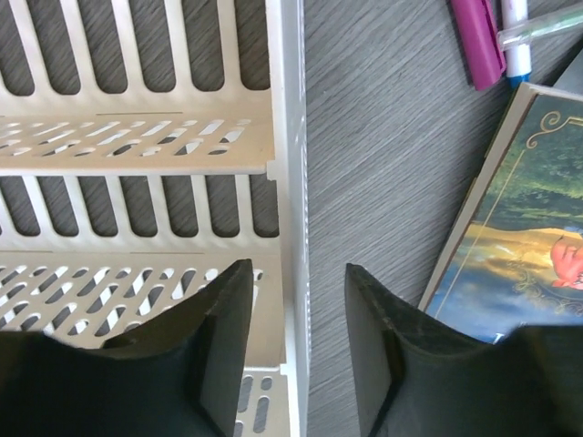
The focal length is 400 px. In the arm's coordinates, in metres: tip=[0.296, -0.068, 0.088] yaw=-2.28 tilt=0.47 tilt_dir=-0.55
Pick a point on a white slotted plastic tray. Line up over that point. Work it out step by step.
White slotted plastic tray: at (76, 286)
Spot straight below the gripper: (294, 267)
Gap right in the picture: about -0.122 m
Gap up in the picture: about -0.041 m
Picture right, in the arm's axes = (cos(yaw), sin(yaw)) = (cos(-2.28), sin(-2.28)) = (-0.651, -0.759)
Picture up, in the arm's axes = (-sin(yaw), cos(yaw)) = (0.759, -0.651)
Move = gap right * picture right + gap up * picture up = -0.122 * (-0.651, -0.759) + (-0.041) * (0.759, -0.651) = (0.048, 0.119) m
Target = tip + move = (0.296, -0.068) + (0.048, 0.119) = (0.344, 0.051) m
Distance to move = sqrt(0.048^2 + 0.119^2) = 0.128 m
Lined up already (within 0.02 m)? 0.128 >= 0.02, so no
